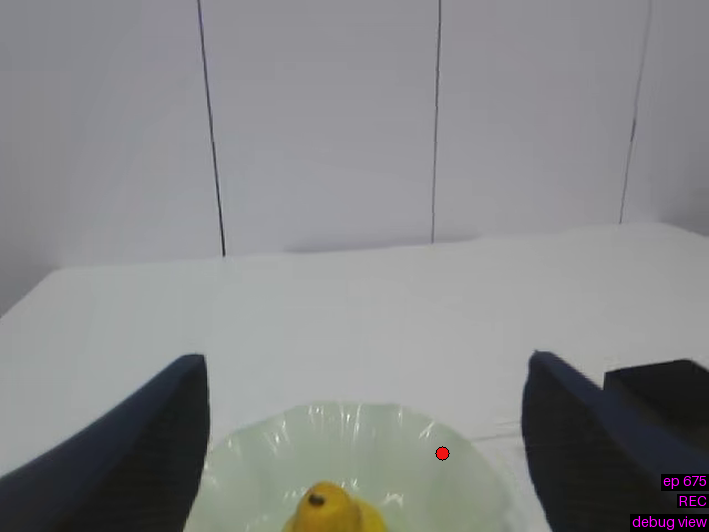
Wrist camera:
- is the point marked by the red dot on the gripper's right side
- yep
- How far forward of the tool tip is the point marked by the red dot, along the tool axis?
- 22.6cm
